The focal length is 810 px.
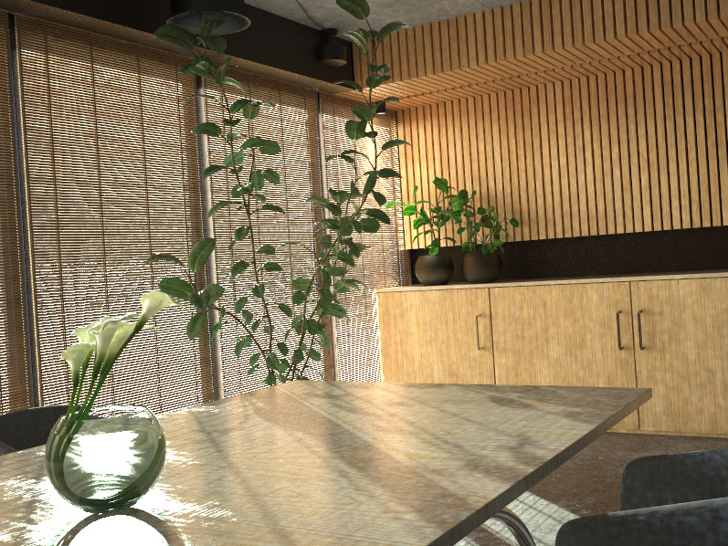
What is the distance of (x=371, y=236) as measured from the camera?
305 inches

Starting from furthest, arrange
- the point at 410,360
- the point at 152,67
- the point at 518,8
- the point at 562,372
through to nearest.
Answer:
the point at 410,360 → the point at 562,372 → the point at 518,8 → the point at 152,67

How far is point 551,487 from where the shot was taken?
5.19 m

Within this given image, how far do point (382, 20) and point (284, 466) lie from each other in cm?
497

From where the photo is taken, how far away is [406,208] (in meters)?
7.70

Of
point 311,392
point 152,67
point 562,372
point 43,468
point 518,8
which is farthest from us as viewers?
point 562,372

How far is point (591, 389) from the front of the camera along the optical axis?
3.33 metres

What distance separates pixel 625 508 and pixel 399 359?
202 inches

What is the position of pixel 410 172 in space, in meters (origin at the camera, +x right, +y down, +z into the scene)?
(0.47, -1.02, 8.20)

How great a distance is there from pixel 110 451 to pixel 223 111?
4.44m

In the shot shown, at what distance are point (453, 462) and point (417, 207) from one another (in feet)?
19.7

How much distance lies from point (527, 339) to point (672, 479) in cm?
450

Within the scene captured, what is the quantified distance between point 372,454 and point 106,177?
3.36 metres

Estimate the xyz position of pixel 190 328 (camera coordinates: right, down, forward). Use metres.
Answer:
(-1.18, 0.37, 5.56)

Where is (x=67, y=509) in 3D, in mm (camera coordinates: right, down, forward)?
(-756, 604, 2102)

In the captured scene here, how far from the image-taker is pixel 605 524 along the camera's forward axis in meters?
1.97

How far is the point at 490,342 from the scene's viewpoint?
714 centimetres

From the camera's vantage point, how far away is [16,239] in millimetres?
4704

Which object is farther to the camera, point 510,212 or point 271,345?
point 510,212

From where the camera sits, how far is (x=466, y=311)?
7.26 m

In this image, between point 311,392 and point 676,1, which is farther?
point 676,1

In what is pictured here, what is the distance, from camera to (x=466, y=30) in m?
6.59
